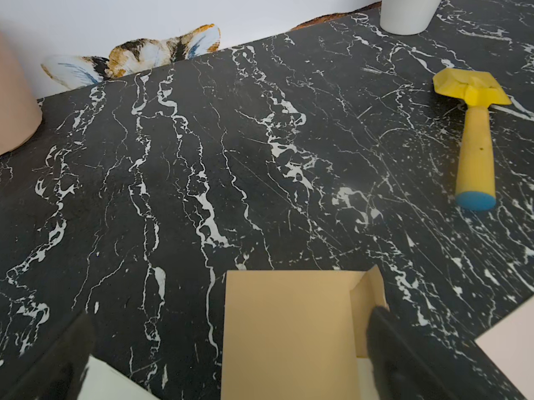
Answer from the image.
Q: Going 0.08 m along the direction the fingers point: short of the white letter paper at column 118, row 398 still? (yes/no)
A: no
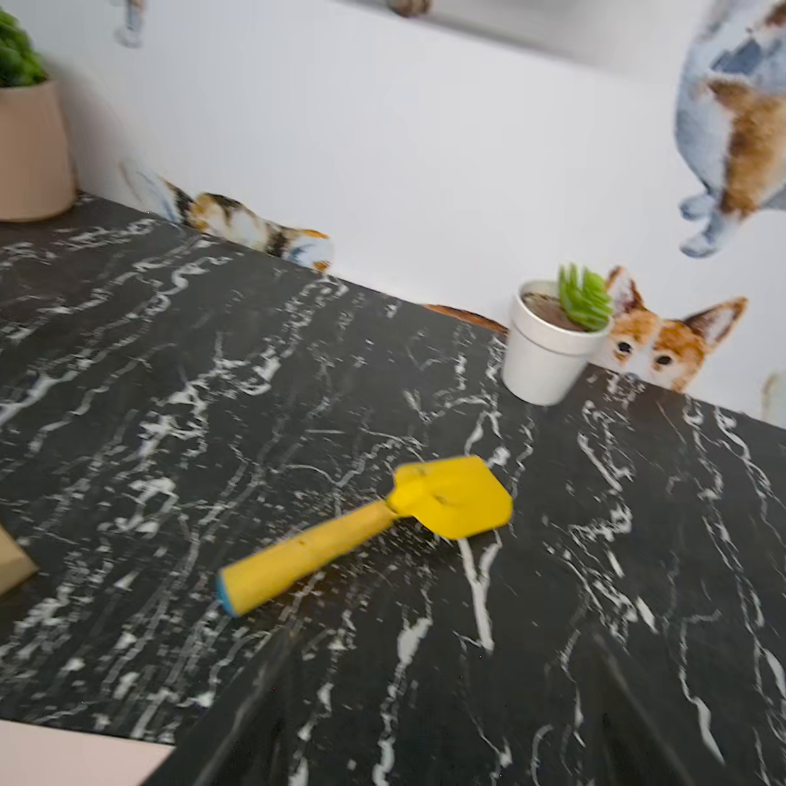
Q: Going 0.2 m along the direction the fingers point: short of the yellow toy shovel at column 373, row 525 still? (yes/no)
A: no
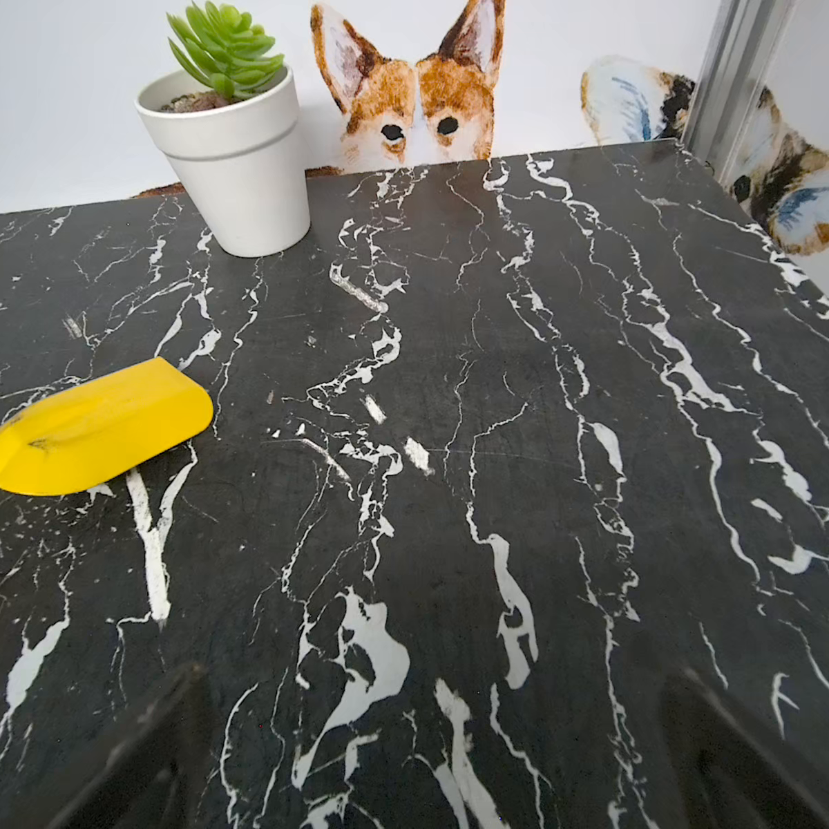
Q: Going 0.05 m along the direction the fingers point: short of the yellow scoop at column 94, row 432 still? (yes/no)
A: yes
